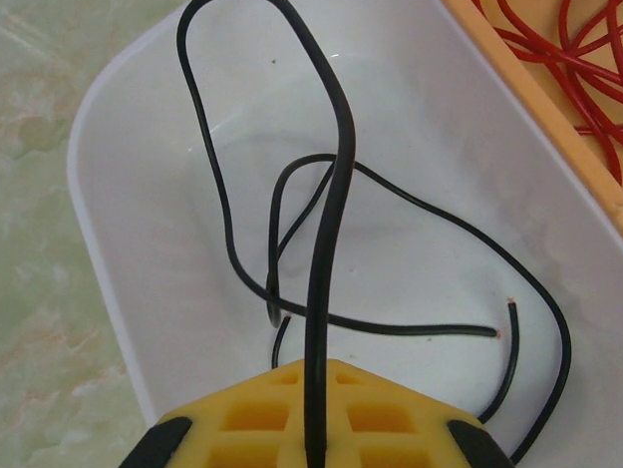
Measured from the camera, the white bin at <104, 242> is 156 millimeters away.
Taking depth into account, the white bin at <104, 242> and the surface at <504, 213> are 167 millimeters apart.
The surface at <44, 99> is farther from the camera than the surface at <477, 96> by 127 millimeters.
